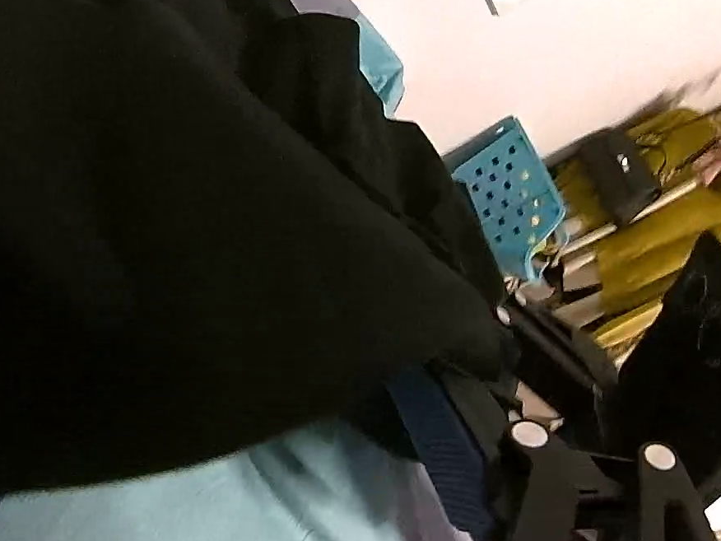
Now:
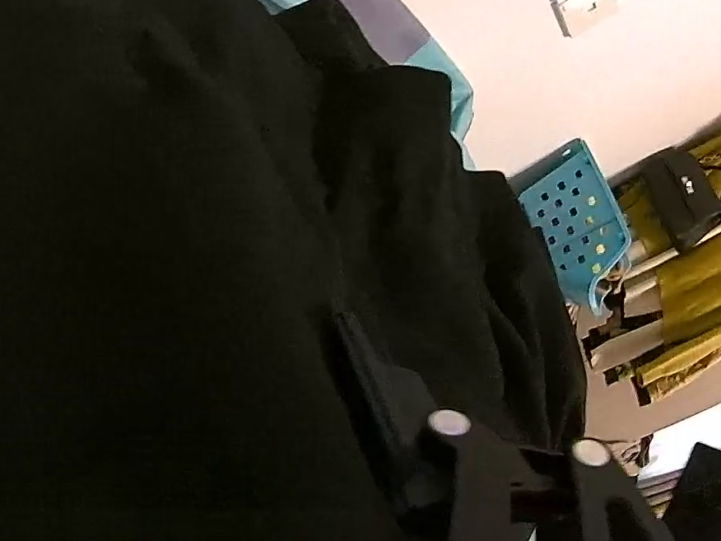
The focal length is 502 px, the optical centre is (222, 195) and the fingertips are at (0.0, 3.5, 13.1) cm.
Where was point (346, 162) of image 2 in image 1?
[271, 91]
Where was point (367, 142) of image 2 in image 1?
[288, 73]
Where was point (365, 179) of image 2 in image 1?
[291, 99]
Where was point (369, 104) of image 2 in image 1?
[293, 40]
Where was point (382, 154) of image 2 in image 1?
[301, 83]
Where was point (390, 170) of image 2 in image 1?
[309, 94]
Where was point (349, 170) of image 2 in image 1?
[273, 96]
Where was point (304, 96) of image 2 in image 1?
[234, 36]
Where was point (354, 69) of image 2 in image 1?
[274, 18]
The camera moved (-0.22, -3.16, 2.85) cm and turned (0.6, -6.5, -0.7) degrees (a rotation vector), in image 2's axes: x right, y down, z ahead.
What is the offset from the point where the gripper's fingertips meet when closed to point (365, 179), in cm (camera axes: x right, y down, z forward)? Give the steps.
Match in image 1: (291, 99)
Lens distortion: small
With the camera's turn undone = (291, 99) rotated by (-0.6, 6.5, 0.7) degrees = (351, 104)
Shift in y = 104 - 179 = -75 px
Pixels from centre = 104 - 195 = -91 px
Depth = (focal length * move down - pixels from centre * move ahead) / shift = (502 * (-3.16) - (-91) * 2.85) / (-75) = (-1586.32 - (-259.35)) / (-75) = -1326.97 / (-75) = 17.7 cm
Right of the camera ~ 5.2 cm
Down from the camera ~ -0.6 cm
From the fingertips = (right, down, depth) - fingertips = (5.2, -0.6, 17.7) - (0.0, 3.5, 13.1) = (5.2, -4.1, 4.6) cm
Between the fingers? no
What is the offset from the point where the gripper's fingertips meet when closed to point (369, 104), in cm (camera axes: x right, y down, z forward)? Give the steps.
Match in image 1: (293, 40)
Lens distortion: small
With the camera's turn undone = (293, 40) rotated by (-0.6, 6.5, 0.7) degrees = (354, 43)
Shift in y = 43 - 104 = -61 px
Pixels from centre = 43 - 195 = -152 px
Depth = (focal length * move down - pixels from centre * move ahead) / shift = (502 * (-3.16) - (-152) * 2.85) / (-61) = (-1586.32 - (-433.2)) / (-61) = -1153.12 / (-61) = 18.9 cm
Right of the camera ~ 5.8 cm
Down from the camera ~ -3.6 cm
From the fingertips = (right, down, depth) - fingertips = (5.8, -3.6, 18.9) - (0.0, 3.5, 13.1) = (5.8, -7.1, 5.8) cm
Between the fingers? no
